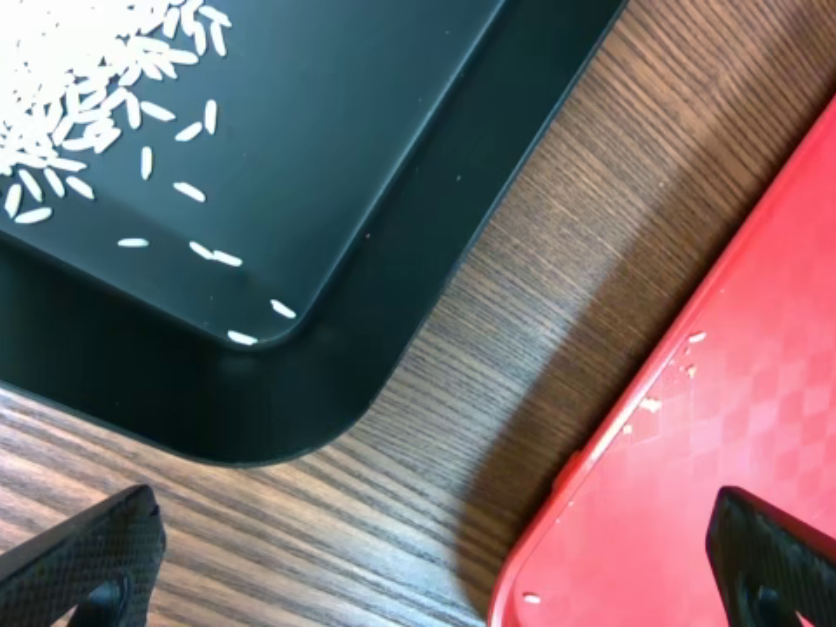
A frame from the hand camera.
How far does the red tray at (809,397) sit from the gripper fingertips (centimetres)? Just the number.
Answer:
17.5
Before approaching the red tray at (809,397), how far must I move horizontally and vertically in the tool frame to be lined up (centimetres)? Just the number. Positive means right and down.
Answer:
13.5, 4.5
